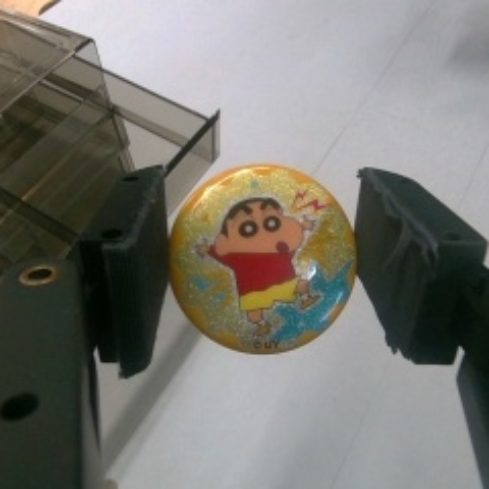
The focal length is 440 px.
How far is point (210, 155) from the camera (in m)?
0.213
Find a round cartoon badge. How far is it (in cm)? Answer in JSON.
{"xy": [263, 239], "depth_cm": 9.3}
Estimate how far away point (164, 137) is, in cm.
22.8
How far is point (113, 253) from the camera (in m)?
0.074
